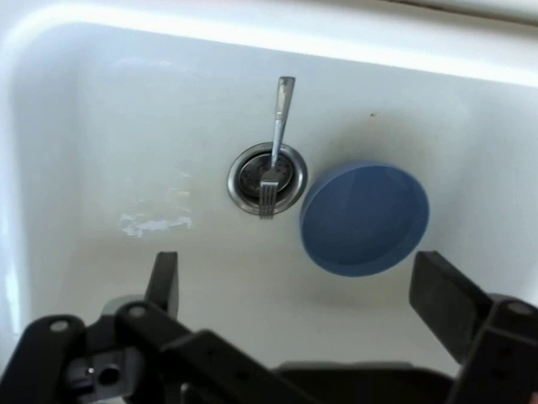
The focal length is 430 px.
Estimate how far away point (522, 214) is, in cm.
53.7
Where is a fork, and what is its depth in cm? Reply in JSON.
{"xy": [277, 143], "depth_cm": 60.6}
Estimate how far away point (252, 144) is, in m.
0.60
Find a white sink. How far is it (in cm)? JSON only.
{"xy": [141, 148], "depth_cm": 57.5}
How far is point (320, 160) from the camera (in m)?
0.63
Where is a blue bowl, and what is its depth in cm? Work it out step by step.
Location: (363, 220)
Opposite edges: (300, 223), (430, 215)
Span in the image = √((430 - 300)² + (223 - 215)²) = 130 px
Actual span ≈ 17.7 cm
Distance = focal length × actual span / span in the image = 430 × 17.7 / 130 = 58.5 cm
